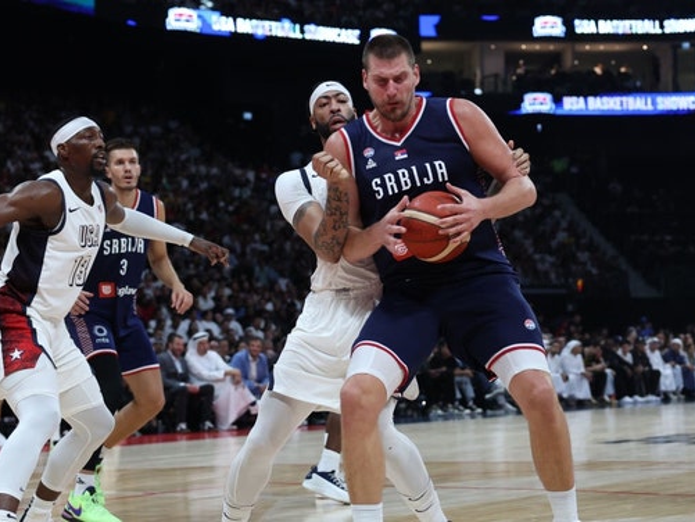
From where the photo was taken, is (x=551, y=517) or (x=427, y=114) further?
(x=551, y=517)

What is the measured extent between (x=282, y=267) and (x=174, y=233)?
1852 centimetres

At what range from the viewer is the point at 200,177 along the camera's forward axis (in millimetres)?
27247

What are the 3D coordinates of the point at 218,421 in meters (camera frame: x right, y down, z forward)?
(-1.71, 2.13, 16.33)

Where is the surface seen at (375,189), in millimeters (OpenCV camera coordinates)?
(109, -281, 4842)

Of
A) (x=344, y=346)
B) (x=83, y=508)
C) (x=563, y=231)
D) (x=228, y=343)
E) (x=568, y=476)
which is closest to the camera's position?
(x=568, y=476)

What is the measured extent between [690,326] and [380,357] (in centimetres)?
2723

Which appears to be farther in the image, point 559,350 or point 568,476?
point 559,350

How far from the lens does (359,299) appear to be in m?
5.67

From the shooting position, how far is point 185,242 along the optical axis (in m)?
6.85

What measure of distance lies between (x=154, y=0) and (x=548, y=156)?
59.1 ft

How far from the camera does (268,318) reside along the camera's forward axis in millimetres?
20903

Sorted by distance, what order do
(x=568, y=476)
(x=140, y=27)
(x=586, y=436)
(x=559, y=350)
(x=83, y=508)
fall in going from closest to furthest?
(x=568, y=476) < (x=83, y=508) < (x=586, y=436) < (x=559, y=350) < (x=140, y=27)

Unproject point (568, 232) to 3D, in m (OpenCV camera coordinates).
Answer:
(6.37, -0.82, 35.67)

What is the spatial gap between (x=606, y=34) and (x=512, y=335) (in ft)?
125

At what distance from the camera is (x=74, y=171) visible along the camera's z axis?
233 inches

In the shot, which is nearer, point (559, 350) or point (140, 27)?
point (559, 350)

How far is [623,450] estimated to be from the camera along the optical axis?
11.3 m

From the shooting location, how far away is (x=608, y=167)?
42182mm

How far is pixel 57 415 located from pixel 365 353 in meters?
1.62

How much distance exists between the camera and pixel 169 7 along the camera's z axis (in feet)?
92.4

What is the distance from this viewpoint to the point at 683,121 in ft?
140

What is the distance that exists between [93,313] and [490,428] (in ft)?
28.8
